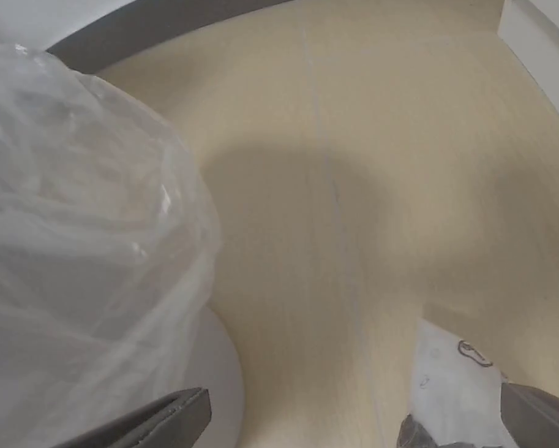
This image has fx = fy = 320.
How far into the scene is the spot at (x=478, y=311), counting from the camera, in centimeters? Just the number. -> 20.3
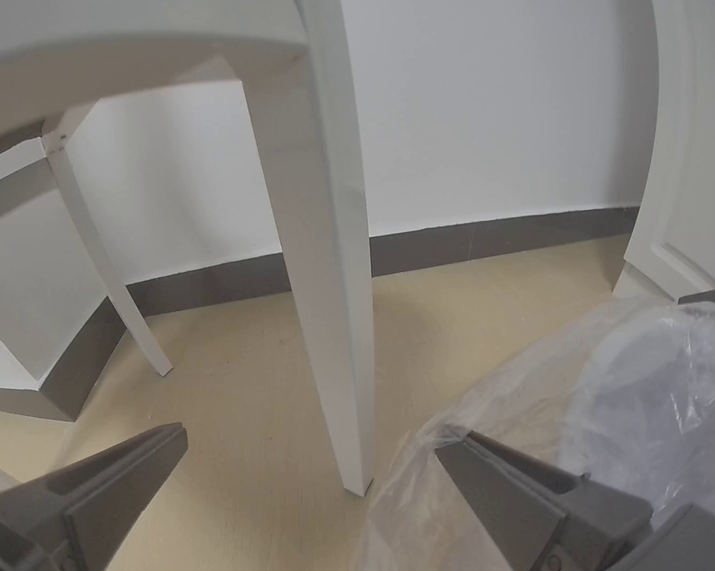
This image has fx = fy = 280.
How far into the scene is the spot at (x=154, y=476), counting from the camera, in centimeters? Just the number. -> 5.9
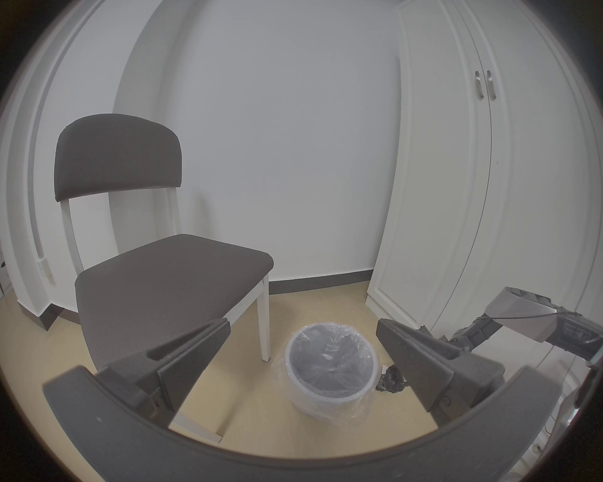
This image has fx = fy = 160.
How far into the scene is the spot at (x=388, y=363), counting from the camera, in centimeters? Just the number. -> 51.4
